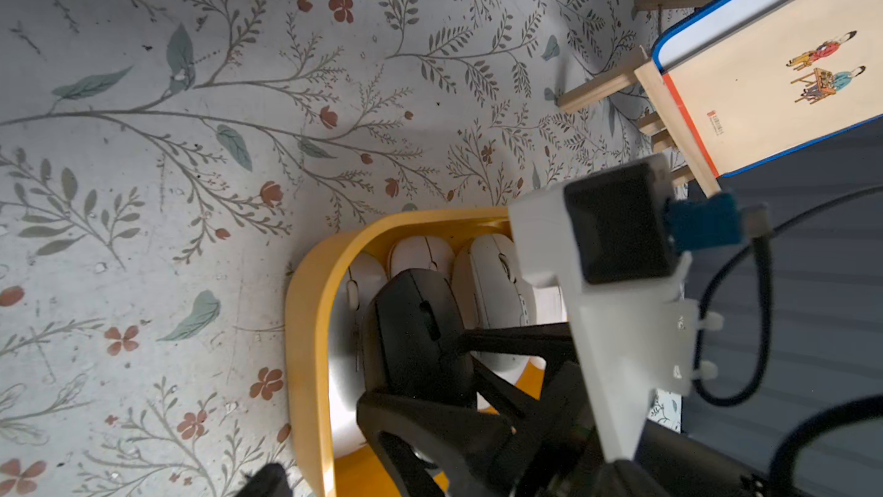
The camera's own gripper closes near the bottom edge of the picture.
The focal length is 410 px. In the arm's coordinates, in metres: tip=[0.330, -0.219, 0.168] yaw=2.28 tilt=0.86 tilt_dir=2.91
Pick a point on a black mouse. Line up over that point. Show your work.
Black mouse: at (412, 326)
Going straight down, the gripper lands at: (233, 357)
Offset right in the picture: about 0.050 m
Offset up in the picture: about 0.018 m
Picture right, in the arm's axes = (cos(yaw), sin(yaw)) = (cos(2.28), sin(2.28)) = (-0.651, 0.759)
Picture up, in the arm's axes = (-sin(yaw), cos(yaw)) = (-0.759, -0.651)
Move = offset right * picture right + offset up * picture up = 0.050 * (-0.651, 0.759) + 0.018 * (-0.759, -0.651) = (-0.046, 0.026) m
Goal = tip + move = (0.330, -0.219) + (-0.046, 0.026) = (0.284, -0.193) m
Distance to move = sqrt((-0.046)^2 + 0.026^2) = 0.053 m
Lined up to begin with (within 0.02 m)? 0.053 >= 0.02, so no
